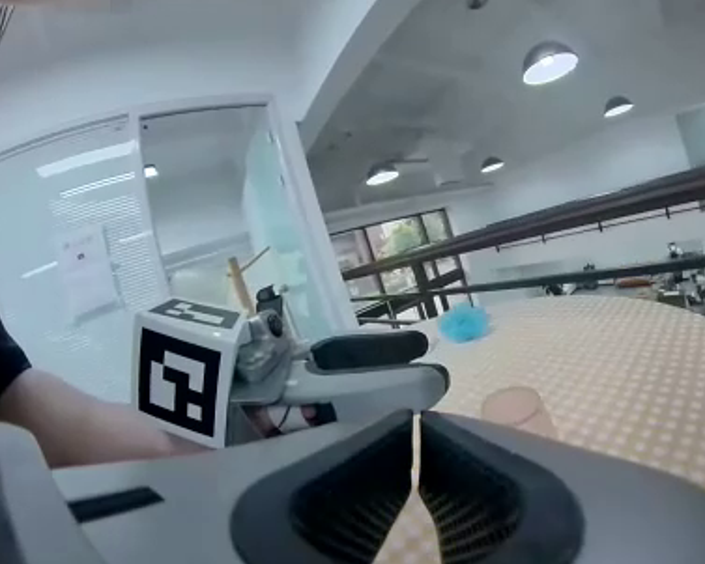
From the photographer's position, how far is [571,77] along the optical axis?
3515 millimetres

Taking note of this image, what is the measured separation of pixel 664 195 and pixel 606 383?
1.885 ft

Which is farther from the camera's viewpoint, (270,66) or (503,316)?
(270,66)

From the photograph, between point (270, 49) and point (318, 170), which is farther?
point (318, 170)

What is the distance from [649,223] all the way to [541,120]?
3268 mm

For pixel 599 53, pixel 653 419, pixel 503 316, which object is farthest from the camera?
pixel 599 53

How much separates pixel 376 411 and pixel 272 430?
0.064 m

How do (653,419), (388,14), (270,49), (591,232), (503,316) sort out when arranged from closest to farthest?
(653,419)
(503,316)
(388,14)
(270,49)
(591,232)

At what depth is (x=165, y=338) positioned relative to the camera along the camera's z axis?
0.485 ft

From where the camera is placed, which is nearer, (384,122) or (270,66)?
(270,66)

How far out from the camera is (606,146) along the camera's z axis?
12.956 feet

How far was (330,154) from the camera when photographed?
4.983m

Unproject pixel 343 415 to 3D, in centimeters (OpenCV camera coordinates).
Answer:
(-0.7, 7.4, 15.1)

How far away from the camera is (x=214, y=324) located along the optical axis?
0.171 m

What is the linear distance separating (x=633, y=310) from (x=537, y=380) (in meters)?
0.277

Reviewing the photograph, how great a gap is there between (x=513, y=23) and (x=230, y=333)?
4577mm

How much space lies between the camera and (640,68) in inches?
97.92

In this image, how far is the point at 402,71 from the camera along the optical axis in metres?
3.412

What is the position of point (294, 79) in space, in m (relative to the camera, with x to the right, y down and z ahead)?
(-0.526, -1.587, 1.994)

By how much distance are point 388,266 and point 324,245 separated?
1.818 ft

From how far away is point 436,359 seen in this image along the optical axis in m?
0.577

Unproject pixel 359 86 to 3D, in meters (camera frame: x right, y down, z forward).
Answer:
(-0.005, -2.783, 3.595)

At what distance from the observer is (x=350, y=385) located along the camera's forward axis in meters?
0.155
